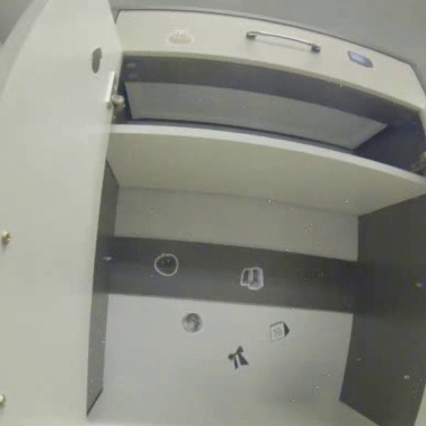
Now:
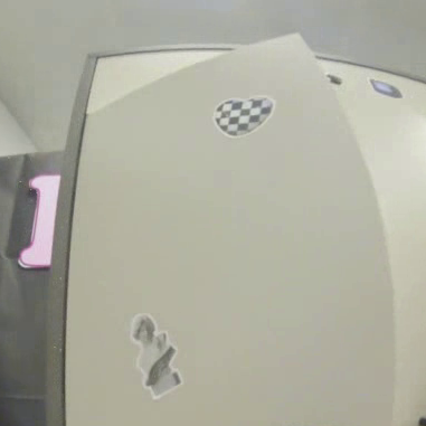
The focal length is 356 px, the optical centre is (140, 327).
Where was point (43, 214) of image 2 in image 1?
hidden
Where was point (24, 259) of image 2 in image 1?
hidden
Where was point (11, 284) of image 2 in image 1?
hidden
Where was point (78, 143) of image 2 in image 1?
hidden
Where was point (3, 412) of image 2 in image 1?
out of view
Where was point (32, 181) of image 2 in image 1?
hidden
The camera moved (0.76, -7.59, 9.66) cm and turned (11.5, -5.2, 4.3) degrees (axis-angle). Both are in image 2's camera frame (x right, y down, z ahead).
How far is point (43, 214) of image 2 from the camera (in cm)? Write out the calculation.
In image 1: hidden, so can't triangulate
Depth ~ 89.3 cm
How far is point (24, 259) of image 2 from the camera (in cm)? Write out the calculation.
In image 1: hidden, so can't triangulate
Depth ~ 87.1 cm
